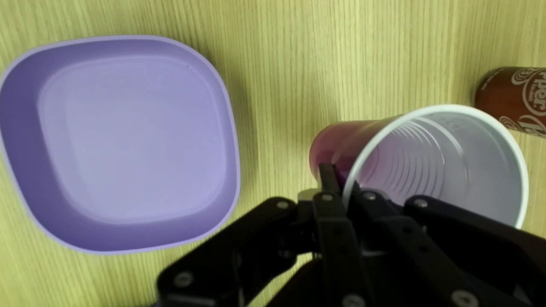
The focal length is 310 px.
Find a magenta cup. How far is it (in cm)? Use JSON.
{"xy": [438, 152], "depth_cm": 19.3}
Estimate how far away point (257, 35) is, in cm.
27.1
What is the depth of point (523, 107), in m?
0.251
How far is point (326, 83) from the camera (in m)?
0.289
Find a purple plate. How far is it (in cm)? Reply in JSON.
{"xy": [118, 124], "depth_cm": 27.8}
